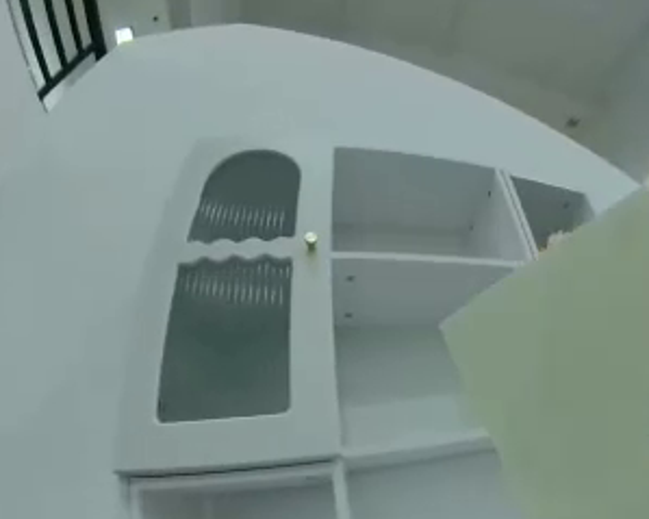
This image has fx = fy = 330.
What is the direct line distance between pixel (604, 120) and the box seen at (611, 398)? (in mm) That's roughly 5549mm.
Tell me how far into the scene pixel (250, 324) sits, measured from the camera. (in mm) 481mm or so.
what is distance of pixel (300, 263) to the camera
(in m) I'd say 0.539m.
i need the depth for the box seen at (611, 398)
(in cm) 16.5cm, roughly.
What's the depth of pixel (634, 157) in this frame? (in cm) The depth is 361.7cm.
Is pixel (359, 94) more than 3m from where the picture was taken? No.
